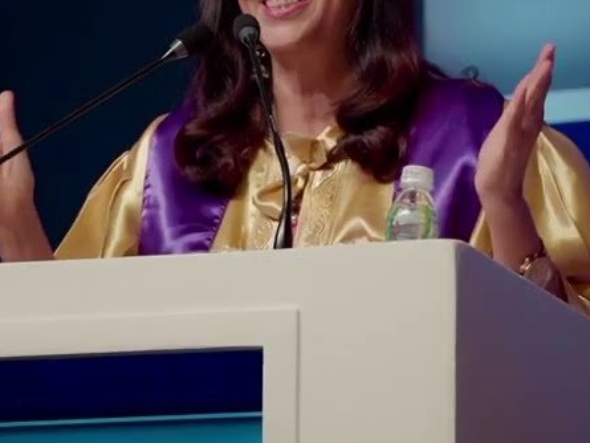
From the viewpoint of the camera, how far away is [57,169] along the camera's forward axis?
7985mm

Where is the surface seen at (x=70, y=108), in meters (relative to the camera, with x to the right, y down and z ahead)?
(-0.38, -0.19, 7.94)

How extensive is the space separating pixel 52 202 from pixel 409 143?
7.02 feet

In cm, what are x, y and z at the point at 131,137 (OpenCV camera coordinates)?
(-27, -14, 787)

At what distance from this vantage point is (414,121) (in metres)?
5.99

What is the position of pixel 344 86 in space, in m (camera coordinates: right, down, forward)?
(0.06, -0.18, 6.16)

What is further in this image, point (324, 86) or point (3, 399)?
point (324, 86)

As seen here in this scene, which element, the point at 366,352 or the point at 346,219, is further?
the point at 346,219

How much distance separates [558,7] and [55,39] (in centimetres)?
126

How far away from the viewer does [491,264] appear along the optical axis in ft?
11.8

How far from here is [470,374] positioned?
3438mm

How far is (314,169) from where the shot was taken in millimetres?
5968

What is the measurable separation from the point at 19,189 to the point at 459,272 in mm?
2178

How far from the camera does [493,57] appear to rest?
719 cm

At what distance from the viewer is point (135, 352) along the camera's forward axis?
3544 millimetres

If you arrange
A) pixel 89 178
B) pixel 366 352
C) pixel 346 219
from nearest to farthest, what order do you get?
pixel 366 352 < pixel 346 219 < pixel 89 178

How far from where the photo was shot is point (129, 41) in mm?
7914

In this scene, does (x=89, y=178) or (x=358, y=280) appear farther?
(x=89, y=178)

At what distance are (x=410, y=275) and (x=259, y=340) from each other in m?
0.14

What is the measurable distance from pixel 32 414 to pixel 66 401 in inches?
1.1

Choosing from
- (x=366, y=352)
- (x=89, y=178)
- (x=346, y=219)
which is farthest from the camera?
(x=89, y=178)

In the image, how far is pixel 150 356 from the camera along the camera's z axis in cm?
355

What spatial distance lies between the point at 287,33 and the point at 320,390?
8.75 feet
